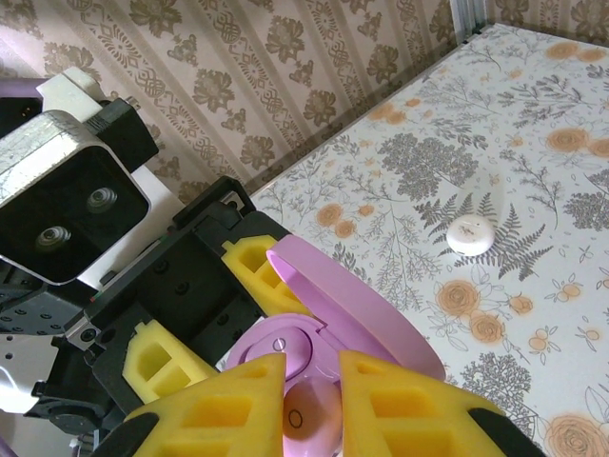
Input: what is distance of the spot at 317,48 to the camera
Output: About 0.622 metres from the camera.
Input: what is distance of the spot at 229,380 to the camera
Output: About 0.075 metres from the camera.
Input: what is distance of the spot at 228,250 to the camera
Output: About 0.144 metres from the camera.
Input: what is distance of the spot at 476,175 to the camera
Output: About 0.463 metres from the camera.
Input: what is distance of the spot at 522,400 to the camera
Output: About 0.307 metres from the camera.
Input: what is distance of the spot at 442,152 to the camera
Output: About 0.512 metres from the camera.
